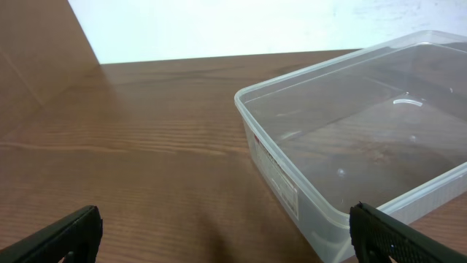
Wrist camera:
Question: Where does the container located at (x=355, y=121) sit laterally compared with the fingertips? Roughly is fine. Tell me briefly.
Answer: 183 millimetres right, more or less.

Question: Along the gripper's pointing direction, how far is the fingertip plane from the container located at (x=355, y=121)? Roughly is fine. Tell me briefly.
Answer: Approx. 258 millimetres.

